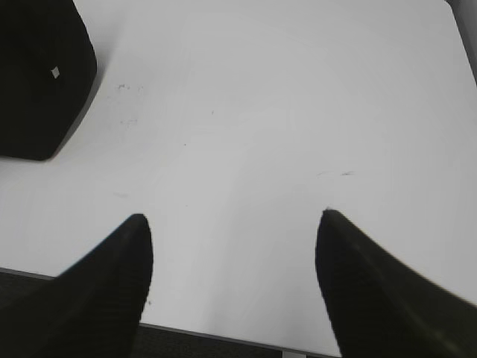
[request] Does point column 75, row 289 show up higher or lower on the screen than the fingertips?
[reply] Point column 75, row 289 is lower in the image.
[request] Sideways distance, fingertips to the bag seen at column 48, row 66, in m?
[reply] 0.171m left, roughly.
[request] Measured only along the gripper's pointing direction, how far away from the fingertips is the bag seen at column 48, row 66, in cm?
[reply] Around 25.8cm forward.
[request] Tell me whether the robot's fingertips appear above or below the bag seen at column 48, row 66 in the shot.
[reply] In the shot, the robot's fingertips are below the bag seen at column 48, row 66.
